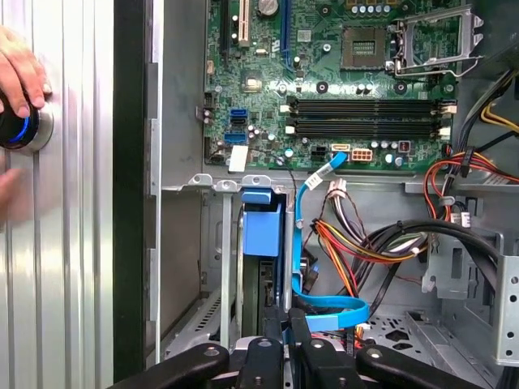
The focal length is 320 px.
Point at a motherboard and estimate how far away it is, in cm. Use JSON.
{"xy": [305, 85], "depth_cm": 31.9}
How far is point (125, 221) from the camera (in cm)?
18.5
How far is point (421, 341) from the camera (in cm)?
27.6
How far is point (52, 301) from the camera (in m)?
0.389
